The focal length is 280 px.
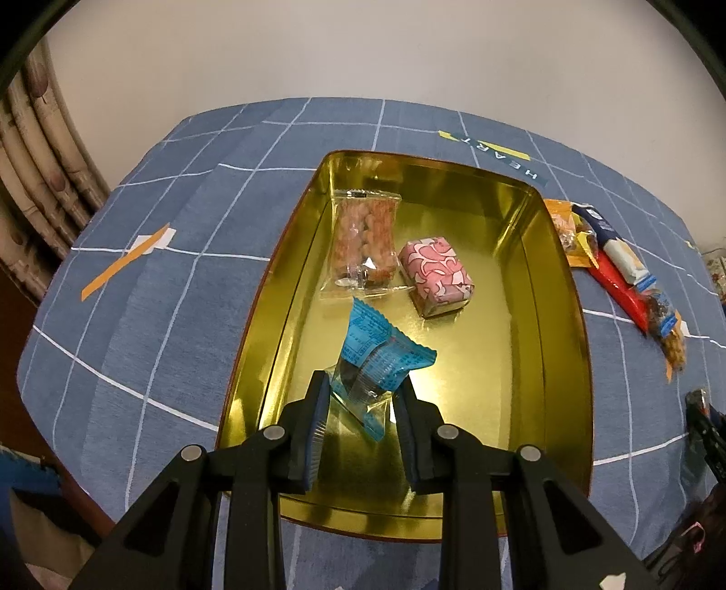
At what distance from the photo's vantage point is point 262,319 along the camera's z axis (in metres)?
0.135

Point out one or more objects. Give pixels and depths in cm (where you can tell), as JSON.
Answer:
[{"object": "blue packet", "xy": [379, 358], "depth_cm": 10.8}, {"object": "gold tin", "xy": [563, 344], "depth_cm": 14.0}, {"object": "clear nut bag", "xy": [363, 240]}, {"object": "pink packet", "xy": [438, 269], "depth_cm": 16.8}]

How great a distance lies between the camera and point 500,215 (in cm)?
21.9

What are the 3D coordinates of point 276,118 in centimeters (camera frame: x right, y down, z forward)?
(-13.0, -28.9, 34.1)

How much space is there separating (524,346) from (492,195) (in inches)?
4.97

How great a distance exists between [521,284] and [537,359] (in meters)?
0.062

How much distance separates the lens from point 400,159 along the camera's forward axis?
0.195m

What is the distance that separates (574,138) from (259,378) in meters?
0.597

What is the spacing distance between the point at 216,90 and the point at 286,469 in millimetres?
607

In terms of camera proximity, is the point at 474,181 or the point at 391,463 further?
the point at 474,181

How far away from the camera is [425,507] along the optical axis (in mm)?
123

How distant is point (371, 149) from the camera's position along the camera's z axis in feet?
0.940

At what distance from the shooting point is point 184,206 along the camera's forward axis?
9.12 inches

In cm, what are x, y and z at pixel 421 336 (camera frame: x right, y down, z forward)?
(3.8, 1.7, 17.5)

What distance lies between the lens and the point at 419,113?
34.8 cm

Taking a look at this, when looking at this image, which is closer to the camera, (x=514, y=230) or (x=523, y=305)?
(x=523, y=305)

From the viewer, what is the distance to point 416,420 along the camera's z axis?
85mm

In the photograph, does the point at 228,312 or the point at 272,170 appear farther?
the point at 272,170
